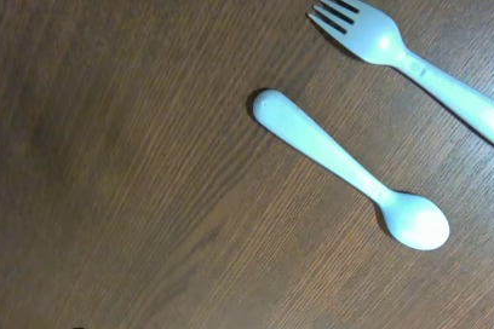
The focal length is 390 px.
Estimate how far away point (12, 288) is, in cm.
29.0
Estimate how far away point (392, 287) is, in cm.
28.7
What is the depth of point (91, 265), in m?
0.28
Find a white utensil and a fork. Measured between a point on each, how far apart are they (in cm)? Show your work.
White utensil: pixel (415, 220), depth ≈ 26.0 cm
Fork: pixel (365, 30), depth ≈ 22.0 cm
Offset in the image plane ≈ 11.6 cm
Depth offset = 26.0 - 22.0 = 4.0 cm
Straight-line distance = √(offset in the image plane² + depth offset²) = √(11.6² + 4.0²) = 12.3 cm
